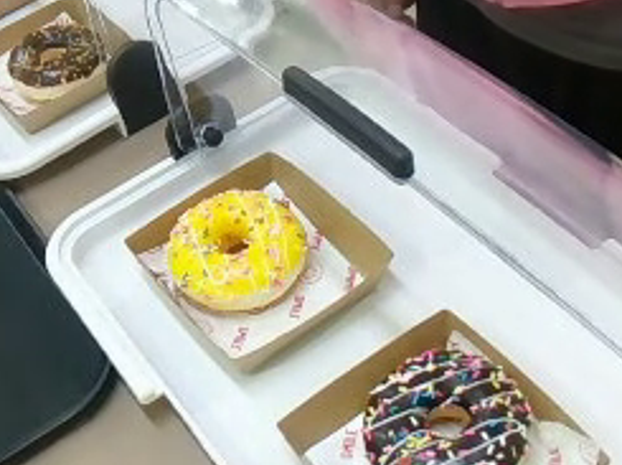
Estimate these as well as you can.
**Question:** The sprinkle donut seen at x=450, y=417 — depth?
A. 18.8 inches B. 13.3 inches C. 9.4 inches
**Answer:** A

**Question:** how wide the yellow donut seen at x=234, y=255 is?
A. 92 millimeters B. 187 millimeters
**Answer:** A

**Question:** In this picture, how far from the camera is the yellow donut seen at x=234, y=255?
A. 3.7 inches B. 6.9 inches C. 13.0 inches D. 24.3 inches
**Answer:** D

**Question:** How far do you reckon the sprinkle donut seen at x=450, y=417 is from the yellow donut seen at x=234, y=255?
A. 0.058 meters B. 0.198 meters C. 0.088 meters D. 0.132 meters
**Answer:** B

